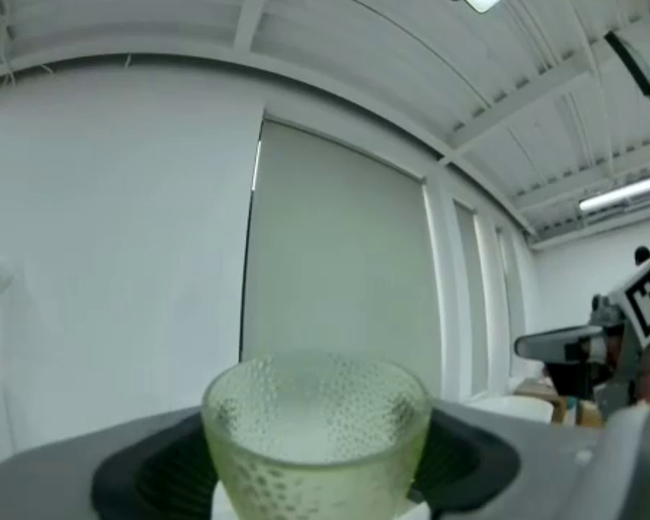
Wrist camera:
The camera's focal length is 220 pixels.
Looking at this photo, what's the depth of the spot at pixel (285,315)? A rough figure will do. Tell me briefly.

The depth of the spot at pixel (285,315) is 51 in.

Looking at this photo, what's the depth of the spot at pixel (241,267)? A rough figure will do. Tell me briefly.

The depth of the spot at pixel (241,267) is 44 in.

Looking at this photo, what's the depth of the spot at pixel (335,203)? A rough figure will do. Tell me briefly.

The depth of the spot at pixel (335,203) is 69 in.

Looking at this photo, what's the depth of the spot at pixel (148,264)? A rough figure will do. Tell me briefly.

The depth of the spot at pixel (148,264) is 34 in.

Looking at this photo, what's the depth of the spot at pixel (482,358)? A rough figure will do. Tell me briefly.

The depth of the spot at pixel (482,358) is 87 in.

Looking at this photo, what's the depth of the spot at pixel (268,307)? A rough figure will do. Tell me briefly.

The depth of the spot at pixel (268,307) is 49 in.

